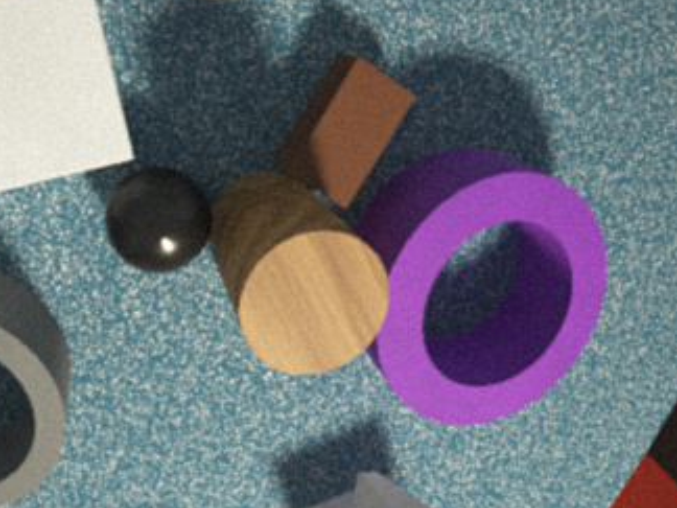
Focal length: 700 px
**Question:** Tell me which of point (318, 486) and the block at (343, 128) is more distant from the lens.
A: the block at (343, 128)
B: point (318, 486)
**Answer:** B

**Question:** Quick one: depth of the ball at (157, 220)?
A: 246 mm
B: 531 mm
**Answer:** A

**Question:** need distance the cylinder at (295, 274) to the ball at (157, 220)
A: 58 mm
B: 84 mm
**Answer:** A

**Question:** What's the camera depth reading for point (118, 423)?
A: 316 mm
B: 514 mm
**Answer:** A

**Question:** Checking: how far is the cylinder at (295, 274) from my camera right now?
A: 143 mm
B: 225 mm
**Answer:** B

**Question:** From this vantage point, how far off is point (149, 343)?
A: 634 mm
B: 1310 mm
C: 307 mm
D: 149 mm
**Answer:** C

